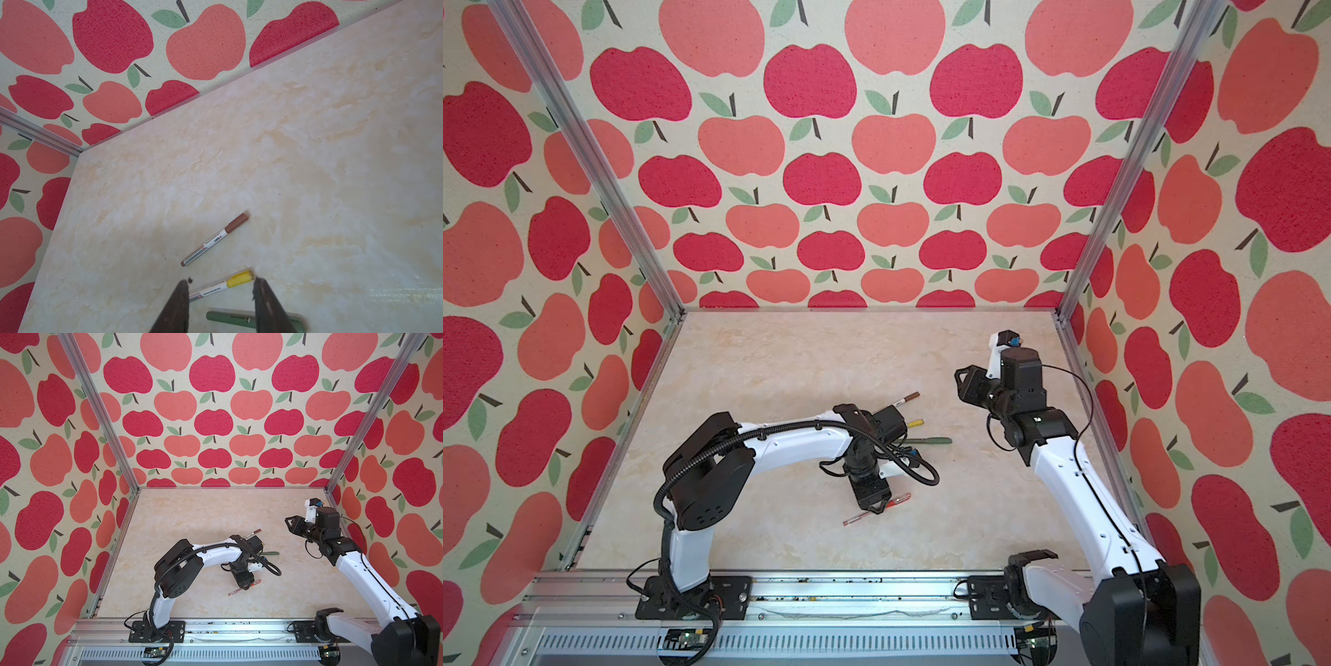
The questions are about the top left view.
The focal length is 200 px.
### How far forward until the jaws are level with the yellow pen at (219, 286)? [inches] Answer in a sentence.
The remaining forward travel before the fingers are even with the yellow pen at (219, 286) is 5.6 in.

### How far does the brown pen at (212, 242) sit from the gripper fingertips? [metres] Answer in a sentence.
The Euclidean distance from the gripper fingertips to the brown pen at (212, 242) is 0.252 m.

